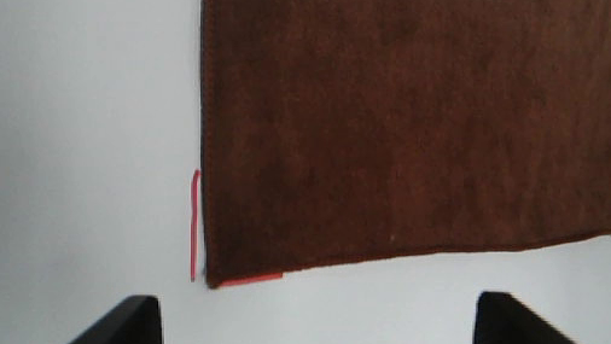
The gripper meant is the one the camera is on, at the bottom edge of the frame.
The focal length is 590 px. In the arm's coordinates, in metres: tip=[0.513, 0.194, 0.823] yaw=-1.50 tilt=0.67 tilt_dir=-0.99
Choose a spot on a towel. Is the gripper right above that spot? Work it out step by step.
Towel: at (415, 85)
Going straight down, the gripper lands at: (143, 256)
Offset right in the image ≈ 0.133 m
Offset up in the image ≈ 0.068 m
Image right, in the arm's axes = (cos(yaw), sin(yaw)) = (cos(-1.50), sin(-1.50)) = (0.071, -0.997)
Image up, in the arm's axes = (-sin(yaw), cos(yaw)) = (0.997, 0.071)
Move = offset right · image right + offset up · image up = 0.133 · (0.071, -0.997) + 0.068 · (0.997, 0.071) = (0.077, -0.128) m
Target = tip + move = (0.513, 0.194) + (0.077, -0.128) = (0.590, 0.066) m
Length of the move = √(0.077² + (-0.128)²) = 0.149 m
Lined up (within 0.02 m)? 0.149 ≥ 0.02, so no
